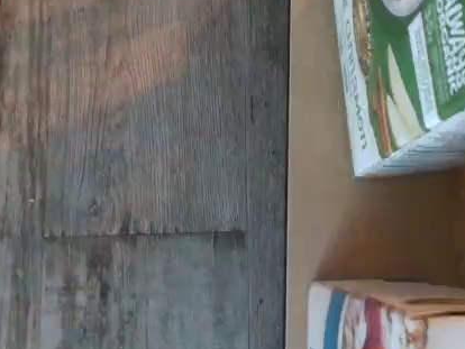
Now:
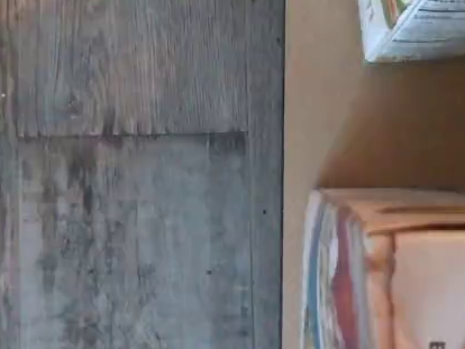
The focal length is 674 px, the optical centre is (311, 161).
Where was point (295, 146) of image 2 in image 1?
[298, 245]
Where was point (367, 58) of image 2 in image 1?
[357, 174]
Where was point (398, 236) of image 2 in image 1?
[429, 319]
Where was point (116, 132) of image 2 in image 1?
[131, 232]
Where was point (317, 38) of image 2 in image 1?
[315, 157]
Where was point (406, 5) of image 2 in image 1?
[398, 147]
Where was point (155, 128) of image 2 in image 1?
[166, 228]
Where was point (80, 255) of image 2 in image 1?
[95, 343]
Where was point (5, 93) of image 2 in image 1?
[33, 198]
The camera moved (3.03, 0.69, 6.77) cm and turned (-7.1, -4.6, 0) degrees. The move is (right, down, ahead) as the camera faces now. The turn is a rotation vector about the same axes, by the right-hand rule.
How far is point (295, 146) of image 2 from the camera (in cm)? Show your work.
Same point in image 1: (298, 245)
Lens distortion: small
Without the rotation = (298, 245) rotated by (7.1, 4.6, 0) degrees = (352, 161)
Shift in x = 352 − 295 = 57 px
Pixels from centre = 352 − 311 = 41 px
Depth = (focal length × move right − pixels from centre × move ahead) / shift = (674 × 3.03 − 41 × 6.77) / 57 = (2042.22 − 277.57) / 57 = 1764.65 / 57 = 31.0 cm
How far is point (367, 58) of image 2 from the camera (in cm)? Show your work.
Same point in image 1: (357, 174)
Lens distortion: small
Without the rotation = (357, 174) rotated by (7.1, 4.6, 0) degrees = (412, 90)
Shift in x = 412 − 367 = 45 px
Pixels from centre = 412 − 311 = 101 px
Depth = (focal length × move right − pixels from centre × move ahead) / shift = (674 × 3.03 − 101 × 6.77) / 45 = (2042.22 − 683.77) / 45 = 1358.45 / 45 = 30.2 cm
